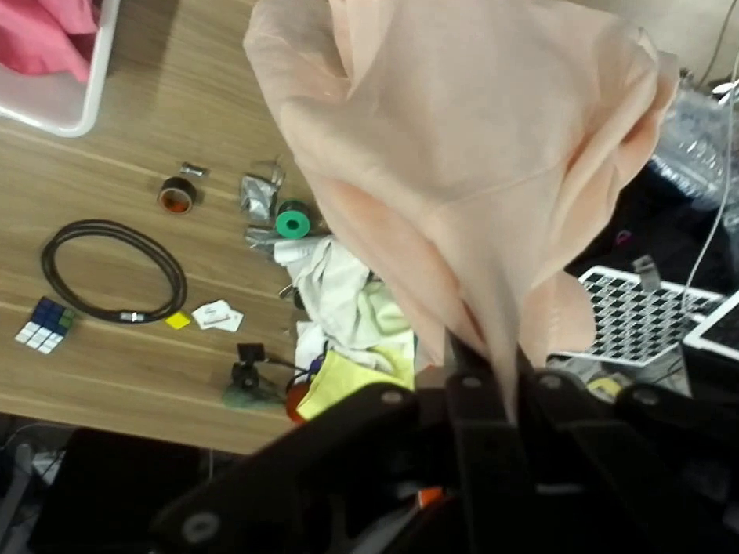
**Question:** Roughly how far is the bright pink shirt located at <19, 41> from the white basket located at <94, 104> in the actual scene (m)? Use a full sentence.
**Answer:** The distance from the bright pink shirt located at <19, 41> to the white basket located at <94, 104> is 0.117 m.

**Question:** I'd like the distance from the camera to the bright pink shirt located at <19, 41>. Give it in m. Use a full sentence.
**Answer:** The distance between the lens and the bright pink shirt located at <19, 41> is 0.643 m.

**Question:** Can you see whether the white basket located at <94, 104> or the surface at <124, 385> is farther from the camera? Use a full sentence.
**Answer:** From the camera's viewpoint, the farther of the white basket located at <94, 104> and the surface at <124, 385> is the surface at <124, 385>.

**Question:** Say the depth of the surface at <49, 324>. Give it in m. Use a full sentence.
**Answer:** The z-distance from the camera to the surface at <49, 324> is 0.947 m.

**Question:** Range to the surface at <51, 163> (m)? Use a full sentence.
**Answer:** From the viewpoint of this photo, the surface at <51, 163> is 0.800 m away.

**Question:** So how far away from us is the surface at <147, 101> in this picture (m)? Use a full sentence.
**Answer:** The surface at <147, 101> lies at roughly 0.737 m from the camera.

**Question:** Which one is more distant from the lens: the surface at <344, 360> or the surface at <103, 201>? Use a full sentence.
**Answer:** As for the surface at <344, 360> and the surface at <103, 201>, the farther away is the surface at <344, 360>.

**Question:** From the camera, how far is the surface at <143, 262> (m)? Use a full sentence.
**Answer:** From the viewpoint of this photo, the surface at <143, 262> is 0.916 m away.

